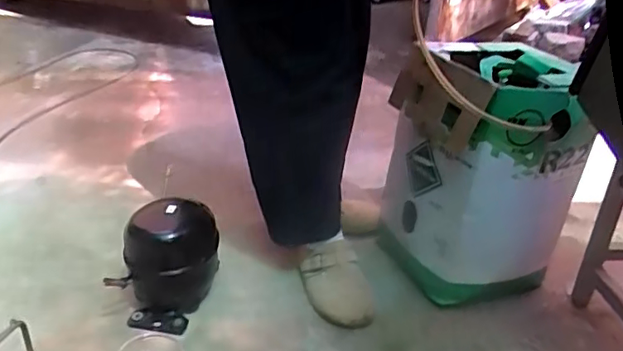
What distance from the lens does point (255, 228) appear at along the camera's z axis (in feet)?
4.101

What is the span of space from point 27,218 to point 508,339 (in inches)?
36.60

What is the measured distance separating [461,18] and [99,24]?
4.557ft

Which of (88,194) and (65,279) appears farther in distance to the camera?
(88,194)

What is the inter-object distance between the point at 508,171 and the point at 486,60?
9.08 inches

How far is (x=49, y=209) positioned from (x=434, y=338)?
792mm

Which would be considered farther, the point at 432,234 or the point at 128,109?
the point at 128,109

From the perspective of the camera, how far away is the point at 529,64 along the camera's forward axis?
40.38 inches

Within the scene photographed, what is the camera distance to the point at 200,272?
3.075 feet

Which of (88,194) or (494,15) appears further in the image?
(494,15)

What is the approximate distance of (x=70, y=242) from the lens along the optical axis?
3.747 feet

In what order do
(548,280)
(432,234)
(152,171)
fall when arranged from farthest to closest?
(152,171), (548,280), (432,234)

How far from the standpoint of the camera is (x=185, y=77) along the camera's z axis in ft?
5.956

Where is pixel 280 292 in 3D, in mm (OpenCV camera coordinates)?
(-55, 209, 1043)

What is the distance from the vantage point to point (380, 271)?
1.147 meters

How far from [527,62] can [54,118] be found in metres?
1.144

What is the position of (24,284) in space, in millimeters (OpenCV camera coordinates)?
(-506, 192, 1030)

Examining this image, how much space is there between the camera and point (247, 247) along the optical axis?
1.259m

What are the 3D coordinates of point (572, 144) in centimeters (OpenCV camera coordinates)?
(42.0, -5.0, 94.0)

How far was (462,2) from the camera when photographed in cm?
181.9

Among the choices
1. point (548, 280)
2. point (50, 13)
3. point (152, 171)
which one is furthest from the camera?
point (50, 13)

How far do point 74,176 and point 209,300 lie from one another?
528 mm

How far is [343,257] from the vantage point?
3.348 ft
